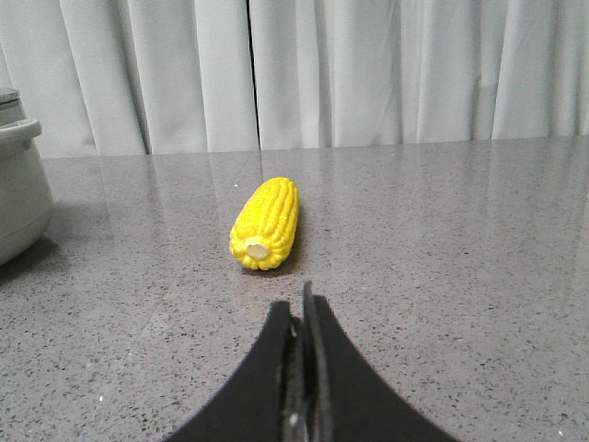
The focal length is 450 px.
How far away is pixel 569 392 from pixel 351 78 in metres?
0.583

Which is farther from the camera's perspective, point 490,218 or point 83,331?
point 490,218

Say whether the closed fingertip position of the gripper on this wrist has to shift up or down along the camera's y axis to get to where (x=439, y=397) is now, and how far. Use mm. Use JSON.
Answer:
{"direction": "down", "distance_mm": 63}

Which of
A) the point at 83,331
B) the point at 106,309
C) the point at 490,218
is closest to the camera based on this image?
the point at 83,331

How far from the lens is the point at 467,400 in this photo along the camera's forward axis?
0.229 m

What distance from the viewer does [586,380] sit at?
23.6 cm

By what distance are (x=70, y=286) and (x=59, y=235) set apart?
0.128 meters

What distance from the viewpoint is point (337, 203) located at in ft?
1.683

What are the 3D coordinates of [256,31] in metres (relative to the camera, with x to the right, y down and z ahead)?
(-0.055, -0.278, 0.709)

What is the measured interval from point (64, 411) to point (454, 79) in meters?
0.683

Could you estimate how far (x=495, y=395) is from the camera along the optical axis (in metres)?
0.231

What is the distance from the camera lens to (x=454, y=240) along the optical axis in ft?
1.326

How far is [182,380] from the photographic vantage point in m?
0.254

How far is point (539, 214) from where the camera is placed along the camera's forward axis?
0.450 metres

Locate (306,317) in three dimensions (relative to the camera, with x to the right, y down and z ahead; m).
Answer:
(0.003, 0.024, 0.102)

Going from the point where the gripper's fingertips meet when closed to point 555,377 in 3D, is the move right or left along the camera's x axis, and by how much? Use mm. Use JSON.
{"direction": "right", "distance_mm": 136}

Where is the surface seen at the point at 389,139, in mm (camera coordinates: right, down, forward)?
(166, -119, 765)

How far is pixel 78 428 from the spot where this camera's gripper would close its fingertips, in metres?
0.173

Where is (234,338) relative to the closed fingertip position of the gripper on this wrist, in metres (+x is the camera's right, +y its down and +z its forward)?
(-0.039, 0.049, 0.171)

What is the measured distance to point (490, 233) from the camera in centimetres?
41.4

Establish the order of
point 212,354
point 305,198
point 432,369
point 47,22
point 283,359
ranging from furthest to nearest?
point 47,22
point 305,198
point 212,354
point 432,369
point 283,359

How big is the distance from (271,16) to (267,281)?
1.626ft

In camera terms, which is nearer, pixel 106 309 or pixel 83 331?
pixel 83 331

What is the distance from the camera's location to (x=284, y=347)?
88 millimetres

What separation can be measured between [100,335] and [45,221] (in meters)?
0.175

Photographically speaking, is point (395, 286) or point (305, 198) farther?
point (305, 198)

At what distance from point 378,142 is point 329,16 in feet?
0.704
